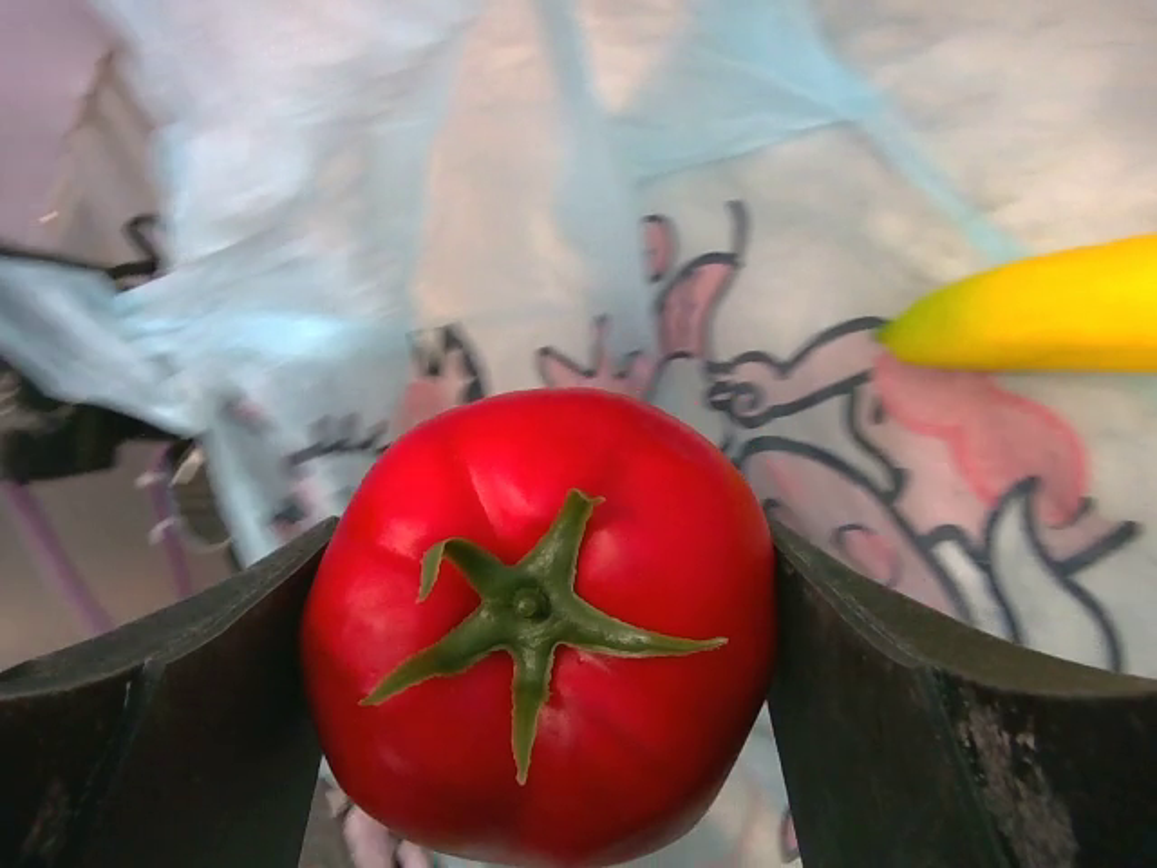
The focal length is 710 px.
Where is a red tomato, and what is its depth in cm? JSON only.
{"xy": [548, 709], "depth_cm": 9.5}
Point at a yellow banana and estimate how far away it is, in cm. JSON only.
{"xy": [1071, 308], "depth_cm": 16.2}
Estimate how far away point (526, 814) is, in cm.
9.6
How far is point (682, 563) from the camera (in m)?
0.102
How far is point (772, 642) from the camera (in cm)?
11.4
